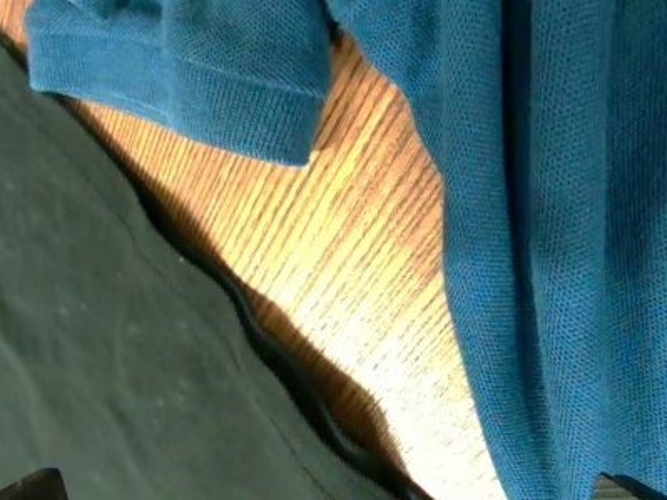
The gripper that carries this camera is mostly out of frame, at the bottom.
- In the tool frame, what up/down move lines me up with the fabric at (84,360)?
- Down by 4.7 centimetres.
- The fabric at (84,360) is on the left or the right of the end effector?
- Left.
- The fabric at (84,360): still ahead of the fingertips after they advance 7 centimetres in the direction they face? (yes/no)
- Yes
